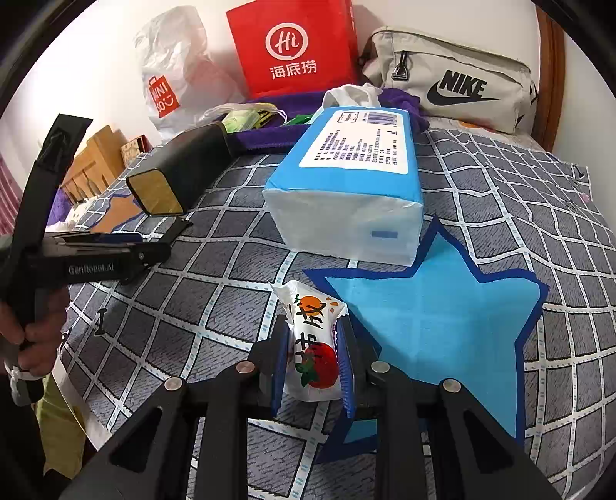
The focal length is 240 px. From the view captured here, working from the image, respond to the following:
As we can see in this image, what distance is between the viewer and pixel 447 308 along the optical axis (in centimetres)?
11.8

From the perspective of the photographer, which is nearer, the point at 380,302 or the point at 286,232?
the point at 380,302

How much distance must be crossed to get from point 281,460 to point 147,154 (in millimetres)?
619

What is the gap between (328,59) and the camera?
0.32 metres

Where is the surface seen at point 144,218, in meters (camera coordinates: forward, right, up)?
(0.239, -0.211, 0.054)

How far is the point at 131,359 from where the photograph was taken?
4.94 inches

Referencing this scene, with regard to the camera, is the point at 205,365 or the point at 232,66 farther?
the point at 232,66

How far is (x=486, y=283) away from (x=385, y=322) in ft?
0.24

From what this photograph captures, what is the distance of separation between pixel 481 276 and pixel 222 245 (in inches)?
7.53

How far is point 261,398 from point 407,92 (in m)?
0.46

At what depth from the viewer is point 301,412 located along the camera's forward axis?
100 millimetres

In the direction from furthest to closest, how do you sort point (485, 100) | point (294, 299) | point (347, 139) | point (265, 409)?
point (485, 100) > point (347, 139) > point (294, 299) > point (265, 409)

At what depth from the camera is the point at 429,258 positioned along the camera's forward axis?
5.63 inches

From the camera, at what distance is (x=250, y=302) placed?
5.62 inches

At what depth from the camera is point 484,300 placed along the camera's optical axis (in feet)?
0.37

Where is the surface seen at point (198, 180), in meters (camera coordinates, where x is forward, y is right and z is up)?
(0.231, -0.128, 0.091)

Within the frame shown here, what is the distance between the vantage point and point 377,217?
120mm

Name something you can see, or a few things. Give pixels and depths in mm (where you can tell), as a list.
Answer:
- white snack packet [314,339]: 103 mm
- white Miniso bag [173,85]: 315 mm
- red bag [297,50]
- blue tissue pack [354,185]: 114 mm
- Nike pouch [454,81]: 261 mm
